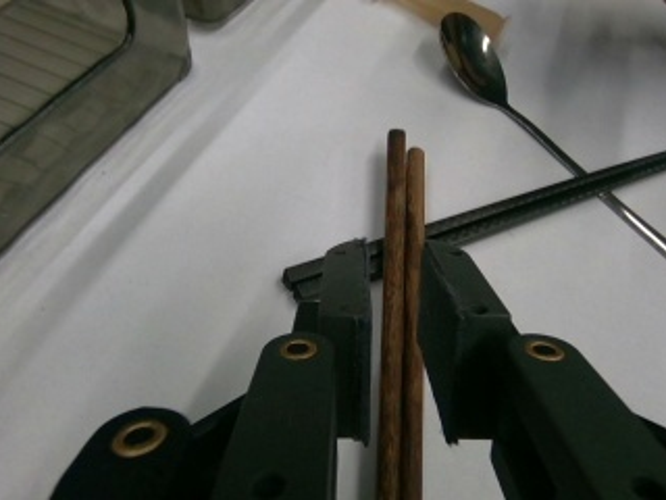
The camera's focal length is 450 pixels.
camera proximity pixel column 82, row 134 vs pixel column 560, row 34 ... Pixel column 82, row 134.
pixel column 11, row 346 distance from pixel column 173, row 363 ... 4.5 centimetres.
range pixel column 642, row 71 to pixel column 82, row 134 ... 28.1 centimetres.
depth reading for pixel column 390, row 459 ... 11.9 centimetres.
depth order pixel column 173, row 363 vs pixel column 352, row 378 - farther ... Pixel column 173, row 363.
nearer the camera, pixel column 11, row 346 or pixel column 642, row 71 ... Pixel column 11, row 346.
